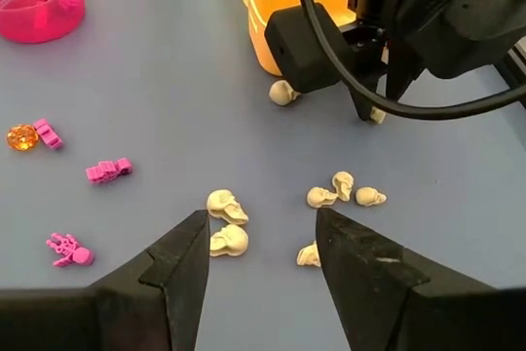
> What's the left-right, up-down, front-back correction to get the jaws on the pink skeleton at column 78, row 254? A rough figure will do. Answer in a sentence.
The displacement from the fingertips to the pink skeleton at column 78, row 254 in the end-effector frame is 12 centimetres left, 7 centimetres down and 9 centimetres forward.
